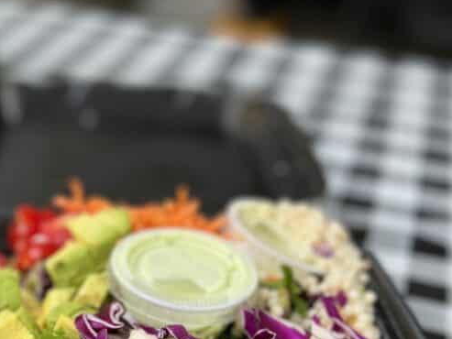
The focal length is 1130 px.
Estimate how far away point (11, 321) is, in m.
0.430
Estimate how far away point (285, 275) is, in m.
0.480
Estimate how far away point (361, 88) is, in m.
0.815
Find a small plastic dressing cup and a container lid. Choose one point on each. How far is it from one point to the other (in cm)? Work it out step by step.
Small plastic dressing cup: at (181, 278), depth ≈ 46.3 cm
Container lid: at (124, 145), depth ≈ 63.1 cm
Gap across the image ≈ 8.1 cm
Depth gap = 63.1 − 46.3 = 16.8 cm
Distance = √(gap across the image² + depth gap²) = √(8.1² + 16.8²) = 18.7 cm
